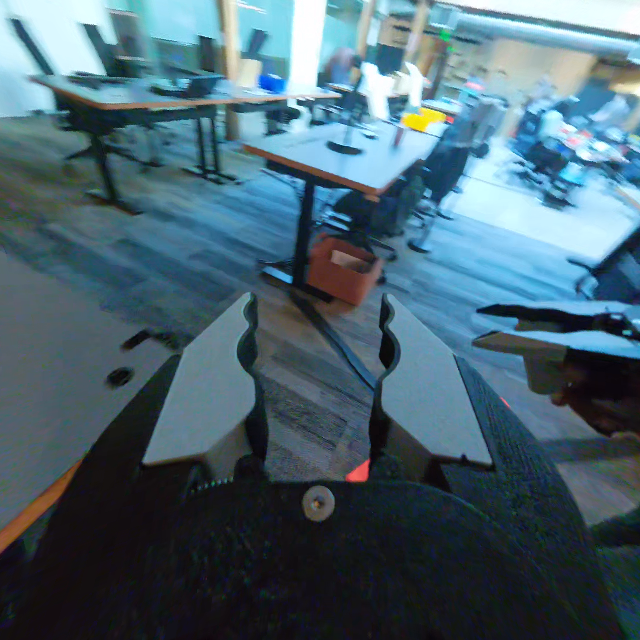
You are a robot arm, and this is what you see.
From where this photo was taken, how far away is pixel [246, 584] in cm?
approx. 4.1 cm

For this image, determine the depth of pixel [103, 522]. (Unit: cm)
approx. 5.1 cm

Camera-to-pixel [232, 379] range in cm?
approx. 8.1 cm

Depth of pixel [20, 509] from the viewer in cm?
approx. 29.0 cm

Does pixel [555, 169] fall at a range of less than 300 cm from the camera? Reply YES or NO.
NO

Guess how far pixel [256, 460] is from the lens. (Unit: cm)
approx. 6.1 cm

